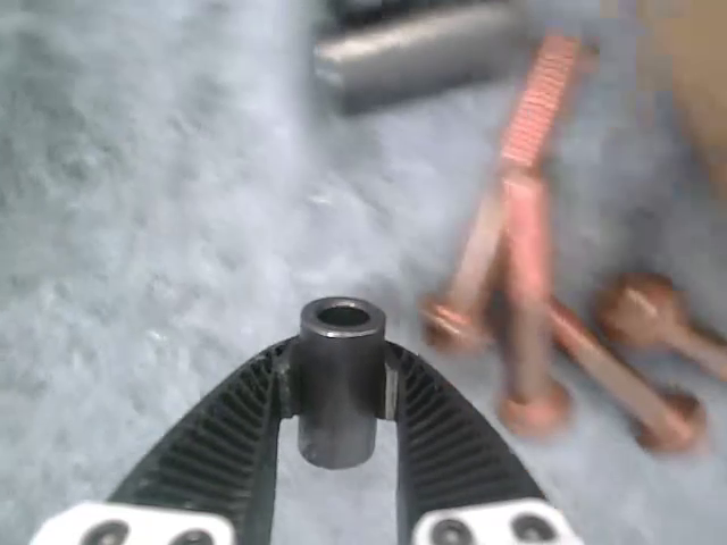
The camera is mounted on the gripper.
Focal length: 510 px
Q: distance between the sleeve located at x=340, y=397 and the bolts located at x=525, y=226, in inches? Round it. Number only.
2
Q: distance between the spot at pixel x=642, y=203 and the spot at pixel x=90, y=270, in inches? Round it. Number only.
6
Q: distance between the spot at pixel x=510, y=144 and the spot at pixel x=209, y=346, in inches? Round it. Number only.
4
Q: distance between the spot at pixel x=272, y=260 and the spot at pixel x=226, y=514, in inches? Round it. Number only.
3
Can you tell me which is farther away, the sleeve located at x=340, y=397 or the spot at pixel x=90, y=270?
spot at pixel x=90, y=270
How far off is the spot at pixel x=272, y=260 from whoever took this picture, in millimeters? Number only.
134
